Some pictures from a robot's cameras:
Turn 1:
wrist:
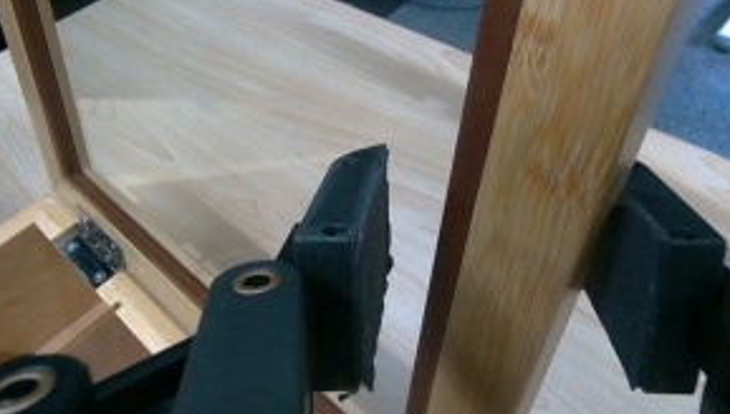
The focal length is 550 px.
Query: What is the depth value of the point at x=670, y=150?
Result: 312 mm
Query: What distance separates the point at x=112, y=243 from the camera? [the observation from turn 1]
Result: 234 mm
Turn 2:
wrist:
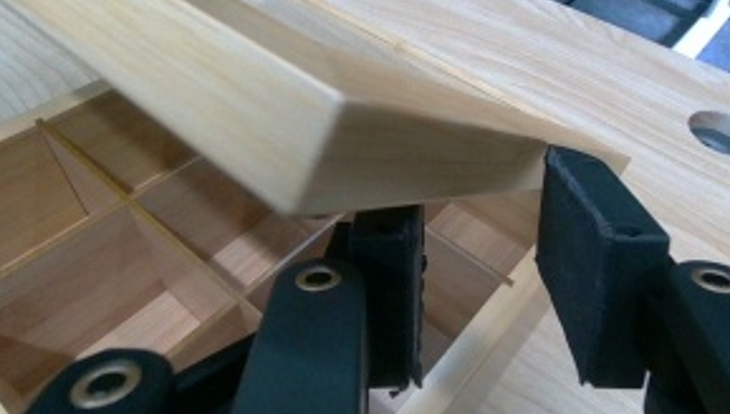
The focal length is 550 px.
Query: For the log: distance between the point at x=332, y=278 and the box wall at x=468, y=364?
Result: 124 mm
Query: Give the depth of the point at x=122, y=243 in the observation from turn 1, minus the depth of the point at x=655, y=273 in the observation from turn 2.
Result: 157 mm
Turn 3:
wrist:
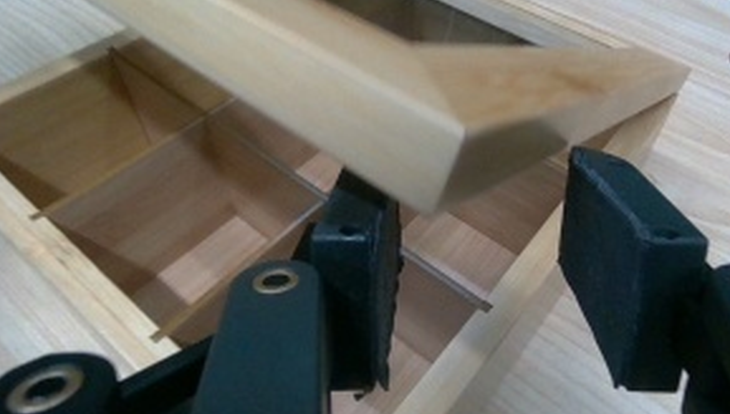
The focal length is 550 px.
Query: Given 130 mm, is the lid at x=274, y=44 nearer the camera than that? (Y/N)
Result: Y
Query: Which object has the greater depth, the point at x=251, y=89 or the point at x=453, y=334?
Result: the point at x=453, y=334
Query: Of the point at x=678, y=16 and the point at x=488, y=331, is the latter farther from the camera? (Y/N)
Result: N
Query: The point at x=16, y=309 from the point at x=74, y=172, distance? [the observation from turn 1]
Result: 74 mm
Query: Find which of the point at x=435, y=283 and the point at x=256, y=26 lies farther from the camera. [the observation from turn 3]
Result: the point at x=435, y=283
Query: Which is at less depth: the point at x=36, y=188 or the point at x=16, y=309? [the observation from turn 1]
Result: the point at x=16, y=309
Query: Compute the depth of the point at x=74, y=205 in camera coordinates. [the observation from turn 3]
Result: 209 mm
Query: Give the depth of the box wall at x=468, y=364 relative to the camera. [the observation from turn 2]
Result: 183 mm
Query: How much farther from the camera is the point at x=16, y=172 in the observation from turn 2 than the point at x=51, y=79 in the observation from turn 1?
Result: 45 mm
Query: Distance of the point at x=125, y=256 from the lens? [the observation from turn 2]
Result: 247 mm
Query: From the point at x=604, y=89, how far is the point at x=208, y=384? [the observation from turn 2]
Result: 406 mm
